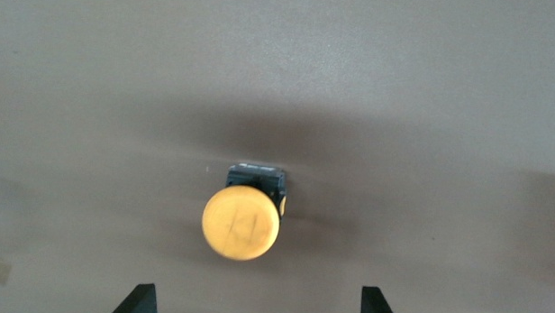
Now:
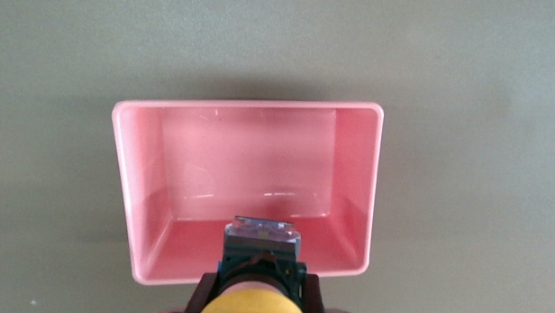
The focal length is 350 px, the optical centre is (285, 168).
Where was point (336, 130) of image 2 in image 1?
out of view
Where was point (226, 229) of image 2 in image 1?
moved
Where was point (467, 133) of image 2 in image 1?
out of view
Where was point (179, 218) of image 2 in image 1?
out of view
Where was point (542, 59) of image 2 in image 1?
out of view
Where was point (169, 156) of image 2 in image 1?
out of view
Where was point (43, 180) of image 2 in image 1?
[492, 247]
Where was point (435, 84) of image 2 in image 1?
out of view
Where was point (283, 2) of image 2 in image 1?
out of view
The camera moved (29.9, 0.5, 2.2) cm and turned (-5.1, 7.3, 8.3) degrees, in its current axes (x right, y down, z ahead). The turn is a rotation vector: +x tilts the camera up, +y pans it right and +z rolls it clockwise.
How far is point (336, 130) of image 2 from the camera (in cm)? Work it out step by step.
Match in image 1: out of view, so can't triangulate
Estimated depth ≈ 26.6 cm
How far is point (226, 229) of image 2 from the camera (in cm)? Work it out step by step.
Match in image 1: it moved, so can't triangulate
Estimated depth ≈ 16.9 cm
